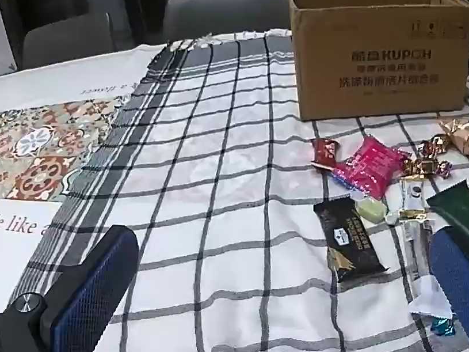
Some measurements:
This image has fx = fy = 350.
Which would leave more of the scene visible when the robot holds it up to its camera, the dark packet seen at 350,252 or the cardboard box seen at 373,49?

The dark packet

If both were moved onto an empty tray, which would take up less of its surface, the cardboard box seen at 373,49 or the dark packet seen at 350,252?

The dark packet

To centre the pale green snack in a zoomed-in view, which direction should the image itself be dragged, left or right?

Left

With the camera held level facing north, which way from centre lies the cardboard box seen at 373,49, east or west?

East

